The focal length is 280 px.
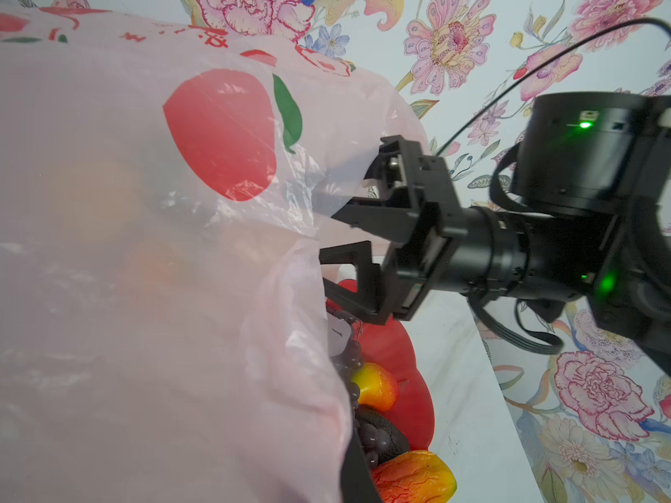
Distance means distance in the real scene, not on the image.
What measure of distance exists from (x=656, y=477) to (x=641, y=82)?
2.209 ft

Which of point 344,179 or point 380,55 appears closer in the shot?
point 344,179

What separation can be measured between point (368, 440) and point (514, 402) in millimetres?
604

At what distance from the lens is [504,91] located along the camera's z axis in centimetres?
52.9

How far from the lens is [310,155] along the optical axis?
148 millimetres

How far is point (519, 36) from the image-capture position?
0.45 meters

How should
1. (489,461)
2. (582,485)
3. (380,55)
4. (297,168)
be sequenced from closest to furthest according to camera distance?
(297,168) → (380,55) → (489,461) → (582,485)

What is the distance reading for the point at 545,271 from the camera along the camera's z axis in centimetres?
18.3

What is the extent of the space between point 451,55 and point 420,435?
1.741 ft

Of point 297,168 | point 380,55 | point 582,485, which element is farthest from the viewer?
point 582,485

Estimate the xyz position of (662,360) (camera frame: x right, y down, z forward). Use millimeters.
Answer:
(174, 54, 156)

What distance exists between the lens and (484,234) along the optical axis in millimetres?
182

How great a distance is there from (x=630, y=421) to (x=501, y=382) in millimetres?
223

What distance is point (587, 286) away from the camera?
0.19 m

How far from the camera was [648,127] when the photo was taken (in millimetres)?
152

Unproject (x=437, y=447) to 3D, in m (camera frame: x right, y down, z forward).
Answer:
(0.152, 0.275, 0.435)

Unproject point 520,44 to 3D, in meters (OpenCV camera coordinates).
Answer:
(0.303, -0.319, 0.464)

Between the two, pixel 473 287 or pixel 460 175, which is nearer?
pixel 473 287

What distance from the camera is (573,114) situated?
160 mm

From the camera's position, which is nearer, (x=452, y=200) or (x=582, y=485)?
(x=452, y=200)

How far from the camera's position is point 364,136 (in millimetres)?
170

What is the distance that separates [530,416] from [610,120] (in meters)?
0.73

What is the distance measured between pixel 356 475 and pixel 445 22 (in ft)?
1.77
